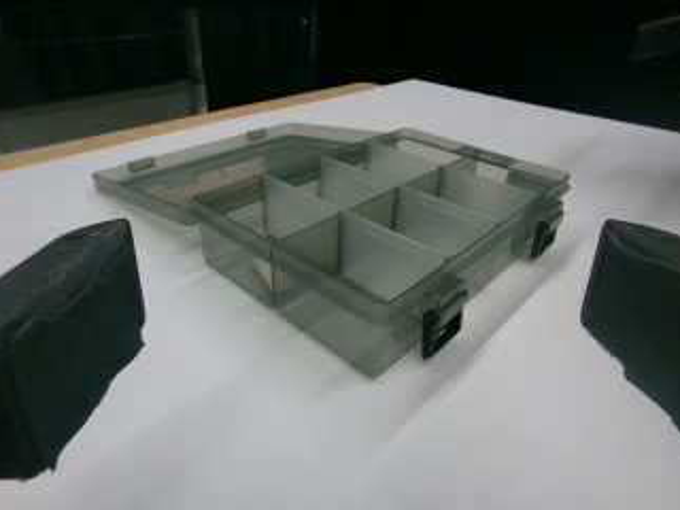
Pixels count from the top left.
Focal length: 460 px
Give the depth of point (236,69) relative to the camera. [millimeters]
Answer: 2417 millimeters
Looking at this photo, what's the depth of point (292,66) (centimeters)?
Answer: 264.9 centimeters
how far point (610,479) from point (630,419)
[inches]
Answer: 1.3 inches
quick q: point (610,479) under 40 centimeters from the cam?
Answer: Yes
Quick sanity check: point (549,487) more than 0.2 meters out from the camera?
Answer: No
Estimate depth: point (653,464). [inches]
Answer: 6.5 inches
